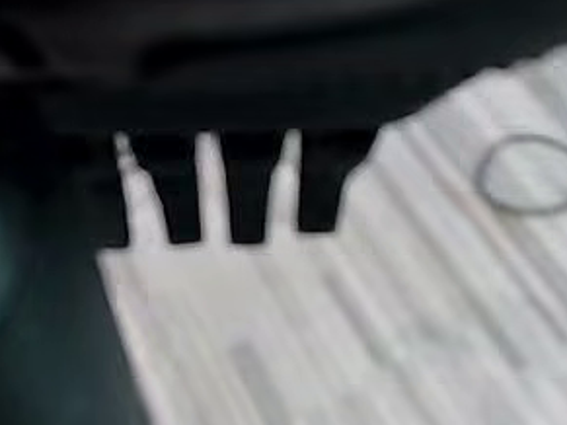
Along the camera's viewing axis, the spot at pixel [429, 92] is 3 inches out.
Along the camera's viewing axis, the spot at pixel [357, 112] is 3 inches out.
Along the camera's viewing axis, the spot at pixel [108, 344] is 3 inches out.
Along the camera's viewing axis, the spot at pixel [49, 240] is 3 inches out.
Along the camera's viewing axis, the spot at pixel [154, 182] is 5 inches out.
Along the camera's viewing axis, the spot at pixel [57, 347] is 3 inches out.
